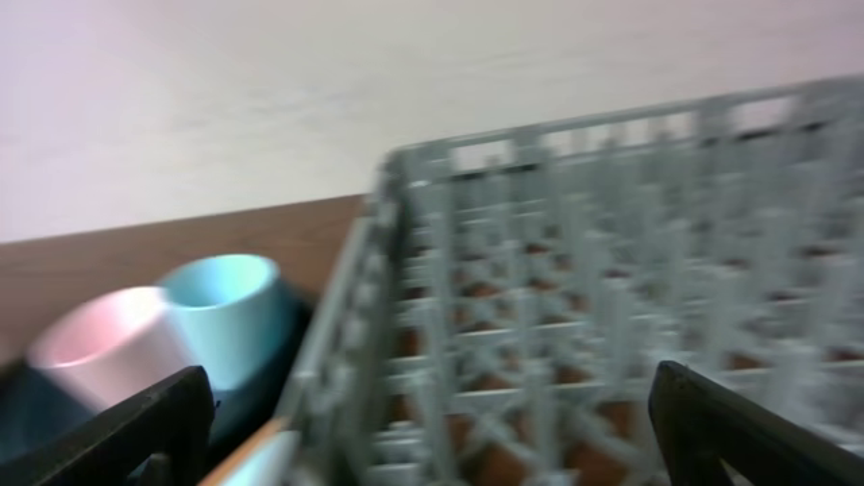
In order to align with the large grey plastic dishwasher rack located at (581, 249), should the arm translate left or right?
Horizontally, the large grey plastic dishwasher rack located at (581, 249) is offset from the gripper to the right.
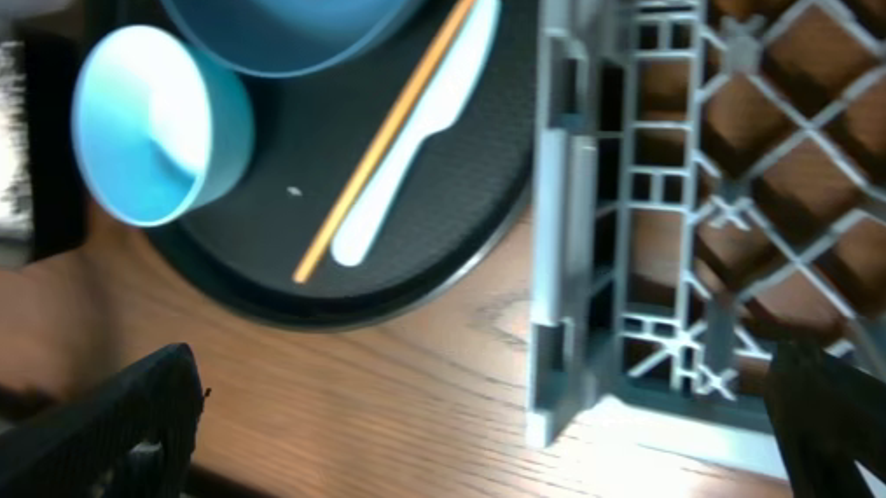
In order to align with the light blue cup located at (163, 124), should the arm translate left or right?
Horizontally, the light blue cup located at (163, 124) is offset from the gripper to the left.
